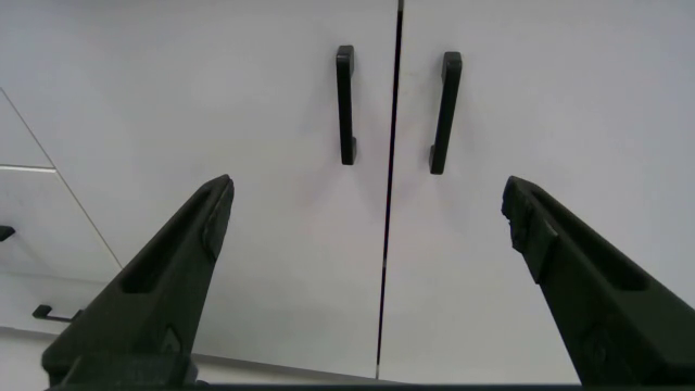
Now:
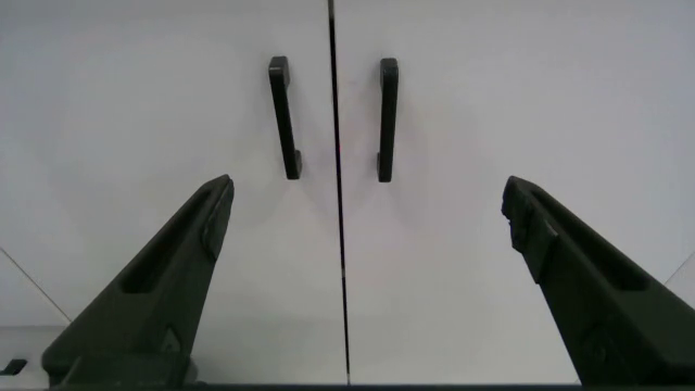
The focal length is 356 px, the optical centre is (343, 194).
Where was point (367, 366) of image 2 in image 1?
[395, 361]
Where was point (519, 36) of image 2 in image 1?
[590, 34]
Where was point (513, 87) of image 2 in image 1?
[578, 87]
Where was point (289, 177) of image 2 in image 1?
[344, 162]
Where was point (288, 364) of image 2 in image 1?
[320, 349]
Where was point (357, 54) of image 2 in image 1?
[422, 47]
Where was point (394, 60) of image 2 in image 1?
[458, 54]
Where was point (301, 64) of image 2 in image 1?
[366, 54]
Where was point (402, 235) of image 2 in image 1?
[447, 230]
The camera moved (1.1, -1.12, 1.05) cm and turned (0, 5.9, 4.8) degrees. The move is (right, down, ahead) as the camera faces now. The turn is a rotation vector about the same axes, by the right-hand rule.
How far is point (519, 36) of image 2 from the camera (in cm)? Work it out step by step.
In image 1: (590, 34)
Lens distortion: small
Corrected for the turn = (590, 34) rotated by (0, -5.9, -4.8) degrees = (526, 26)
Parallax in y = 26 − 36 = -10 px
Pixels from centre = 26 − 194 = -168 px
Depth = (focal length × move down − pixels from centre × move ahead) / parallax = (356 × (-1.12) − (-168) × 1.05) / (-10) = (-398.72 − (-176.4)) / (-10) = -222.32 / (-10) = 22.2 cm
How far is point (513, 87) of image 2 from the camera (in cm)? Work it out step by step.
In image 1: (578, 87)
Lens distortion: small
Corrected for the turn = (578, 87) rotated by (0, -5.9, -4.8) degrees = (520, 76)
Parallax in y = 76 − 87 = -11 px
Pixels from centre = 76 − 194 = -118 px
Depth = (focal length × move down − pixels from centre × move ahead) / parallax = (356 × (-1.12) − (-118) × 1.05) / (-11) = (-398.72 − (-123.9)) / (-11) = -274.82 / (-11) = 25.0 cm
